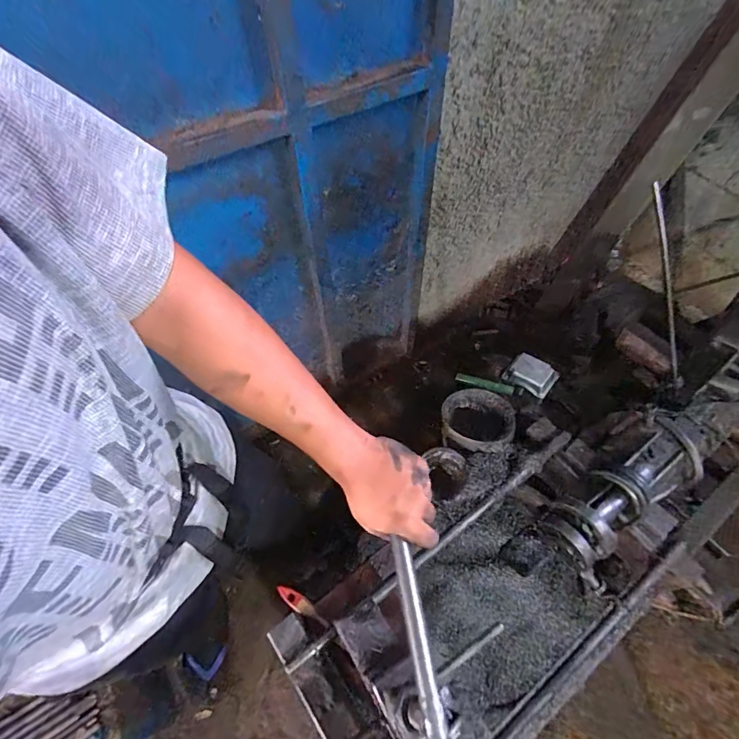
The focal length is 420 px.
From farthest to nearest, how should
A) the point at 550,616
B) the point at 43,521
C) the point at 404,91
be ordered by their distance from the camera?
the point at 550,616
the point at 404,91
the point at 43,521

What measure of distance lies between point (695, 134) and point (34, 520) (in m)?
1.484

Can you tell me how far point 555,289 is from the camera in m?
1.595

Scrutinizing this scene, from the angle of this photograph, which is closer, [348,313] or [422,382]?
[348,313]

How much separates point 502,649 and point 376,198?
3.411ft

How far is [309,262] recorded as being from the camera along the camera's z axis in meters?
1.025

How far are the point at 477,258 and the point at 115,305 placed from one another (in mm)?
1288

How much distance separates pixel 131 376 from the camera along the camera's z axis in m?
0.326

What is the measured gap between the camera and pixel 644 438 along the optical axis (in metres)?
0.592

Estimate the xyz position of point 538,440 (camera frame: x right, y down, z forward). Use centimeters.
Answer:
(27.7, 11.6, 68.7)

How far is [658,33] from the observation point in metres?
1.010

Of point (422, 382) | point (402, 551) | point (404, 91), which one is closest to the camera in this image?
point (402, 551)

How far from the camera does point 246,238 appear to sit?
893 millimetres

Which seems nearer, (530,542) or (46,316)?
(46,316)

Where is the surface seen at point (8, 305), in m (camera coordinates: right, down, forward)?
(-0.170, -0.030, 0.204)

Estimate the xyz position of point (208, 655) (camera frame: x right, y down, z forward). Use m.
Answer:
(-0.413, 0.736, 1.088)

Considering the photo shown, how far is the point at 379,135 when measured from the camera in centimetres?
83.8

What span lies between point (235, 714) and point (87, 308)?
1.214 metres

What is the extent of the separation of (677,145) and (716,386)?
2.859 feet

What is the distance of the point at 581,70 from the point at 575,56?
0.202 feet

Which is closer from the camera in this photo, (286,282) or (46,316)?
(46,316)

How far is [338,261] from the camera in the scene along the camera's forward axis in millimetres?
1068

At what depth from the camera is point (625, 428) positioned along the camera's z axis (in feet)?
2.083
